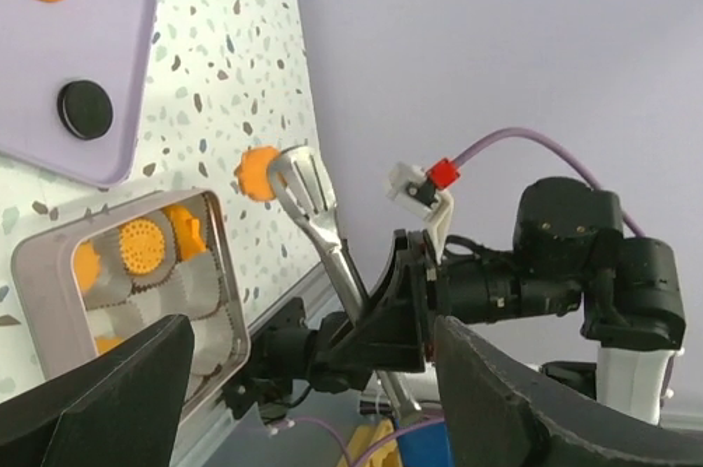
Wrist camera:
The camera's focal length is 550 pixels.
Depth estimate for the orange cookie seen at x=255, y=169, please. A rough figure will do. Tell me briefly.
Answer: Depth: 40 centimetres.
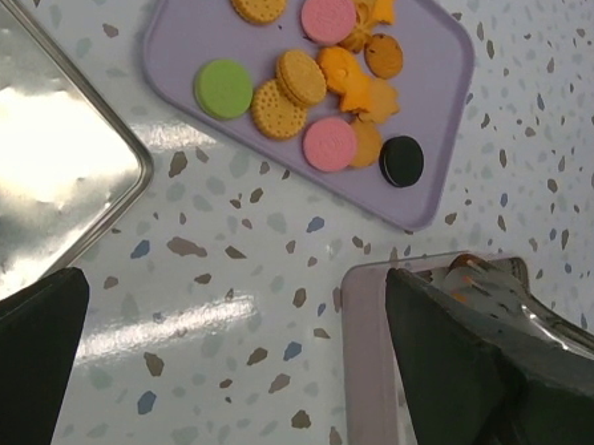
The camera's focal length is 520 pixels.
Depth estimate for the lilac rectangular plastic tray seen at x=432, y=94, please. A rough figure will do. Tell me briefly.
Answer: Depth: 50 centimetres.
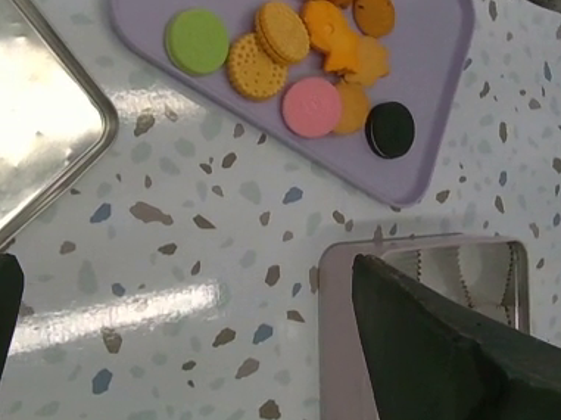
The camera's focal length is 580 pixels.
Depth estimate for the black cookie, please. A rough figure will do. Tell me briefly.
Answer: Depth: 46 centimetres.
